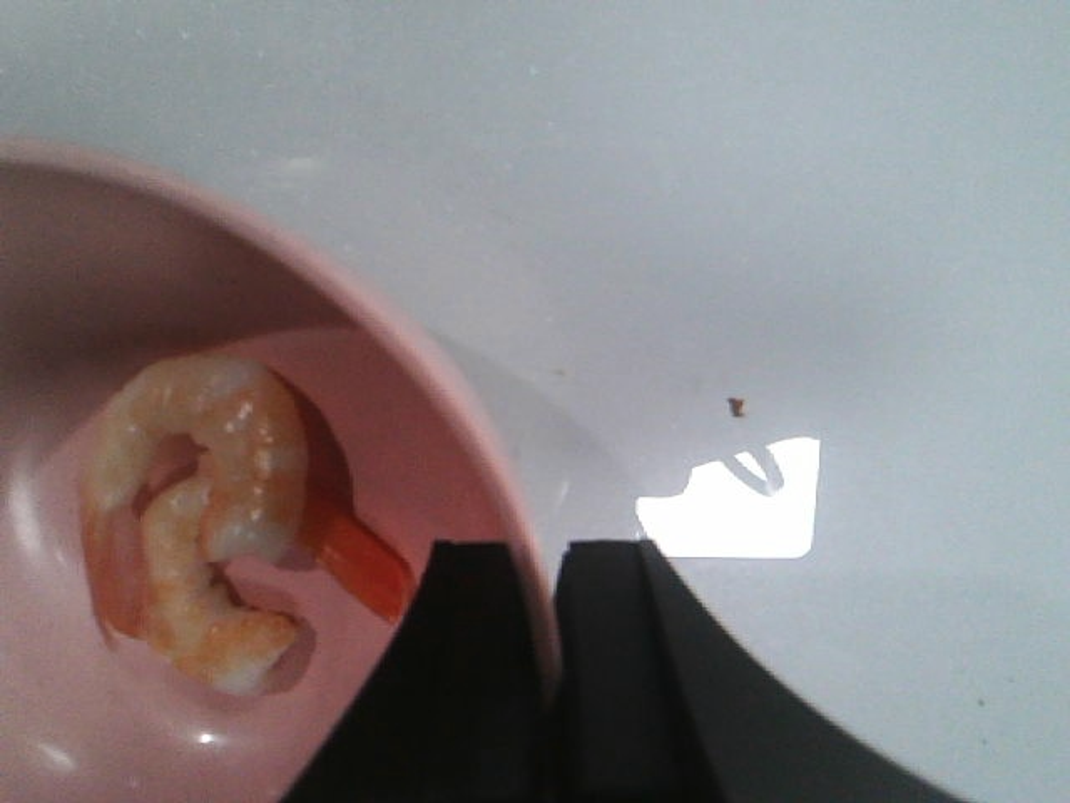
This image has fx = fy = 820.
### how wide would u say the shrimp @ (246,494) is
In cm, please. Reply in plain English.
The shrimp @ (246,494): about 4.1 centimetres.

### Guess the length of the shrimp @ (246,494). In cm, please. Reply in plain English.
Looks like 5.8 centimetres.

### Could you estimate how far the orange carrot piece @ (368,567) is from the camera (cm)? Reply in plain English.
I'd estimate 14.8 centimetres.

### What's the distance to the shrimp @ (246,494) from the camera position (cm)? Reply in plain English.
Estimated at 14.4 centimetres.

